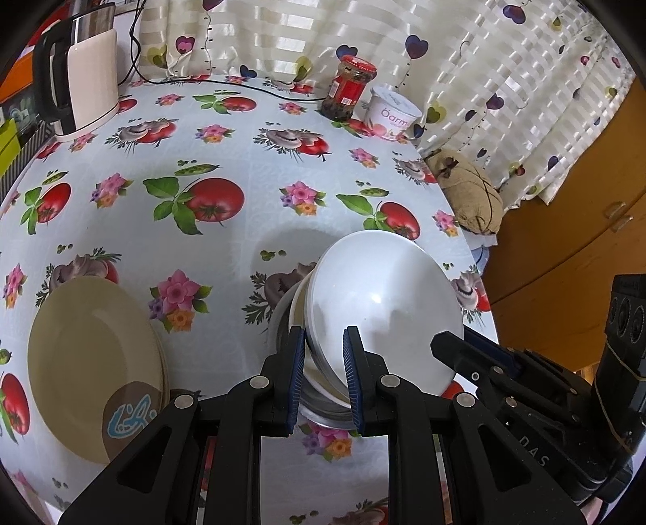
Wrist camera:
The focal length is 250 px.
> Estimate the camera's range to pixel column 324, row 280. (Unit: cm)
14.9 centimetres
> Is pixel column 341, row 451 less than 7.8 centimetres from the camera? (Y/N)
N
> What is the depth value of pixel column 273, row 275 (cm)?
23.3 centimetres
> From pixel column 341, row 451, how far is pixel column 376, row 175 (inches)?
14.6 inches
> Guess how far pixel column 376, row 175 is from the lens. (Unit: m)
0.369 metres
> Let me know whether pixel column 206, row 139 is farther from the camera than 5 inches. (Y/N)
Y
